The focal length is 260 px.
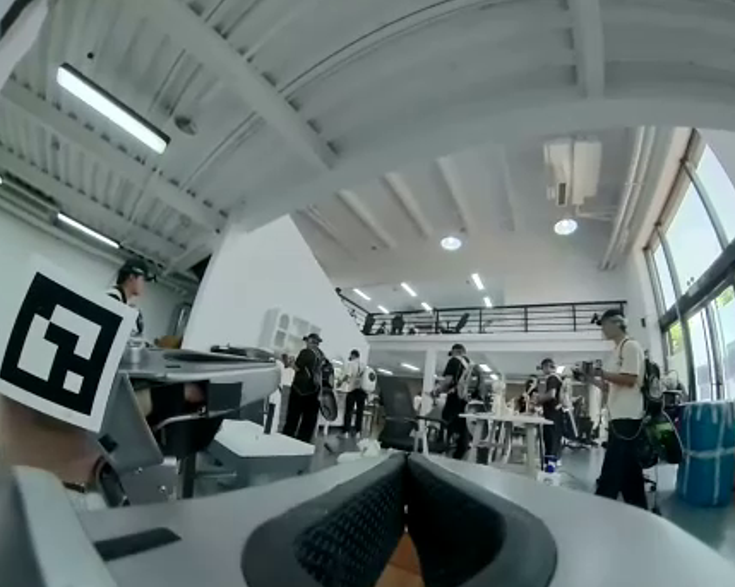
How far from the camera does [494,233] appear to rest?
652.5 cm

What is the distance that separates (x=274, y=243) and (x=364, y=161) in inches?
103.89

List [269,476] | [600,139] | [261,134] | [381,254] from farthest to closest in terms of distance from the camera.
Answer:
[381,254] → [600,139] → [261,134] → [269,476]

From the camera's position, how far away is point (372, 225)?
23.867 feet

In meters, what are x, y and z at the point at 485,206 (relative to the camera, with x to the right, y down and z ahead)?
(2.790, -2.197, 5.783)

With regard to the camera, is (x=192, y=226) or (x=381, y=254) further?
(x=381, y=254)

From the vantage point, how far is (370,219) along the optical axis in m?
7.17

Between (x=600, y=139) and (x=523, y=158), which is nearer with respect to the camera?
(x=600, y=139)

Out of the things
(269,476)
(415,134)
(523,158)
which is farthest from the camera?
(523,158)

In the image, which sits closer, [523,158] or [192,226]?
[192,226]

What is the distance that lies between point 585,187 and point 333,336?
5.74 m

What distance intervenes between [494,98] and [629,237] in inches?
208.55

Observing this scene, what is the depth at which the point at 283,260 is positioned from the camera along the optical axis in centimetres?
418.7

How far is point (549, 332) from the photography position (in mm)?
4699

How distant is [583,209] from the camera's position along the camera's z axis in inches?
172.30

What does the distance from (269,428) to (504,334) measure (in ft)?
17.80

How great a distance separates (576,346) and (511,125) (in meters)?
5.09

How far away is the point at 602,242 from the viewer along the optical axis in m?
4.82

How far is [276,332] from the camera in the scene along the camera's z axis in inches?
150.83

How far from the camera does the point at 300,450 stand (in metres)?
1.11

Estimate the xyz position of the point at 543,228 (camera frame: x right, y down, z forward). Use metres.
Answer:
(4.380, -1.791, 5.608)

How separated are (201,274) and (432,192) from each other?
5198 mm

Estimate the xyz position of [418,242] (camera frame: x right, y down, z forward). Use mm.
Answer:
(1545, -1601, 7824)
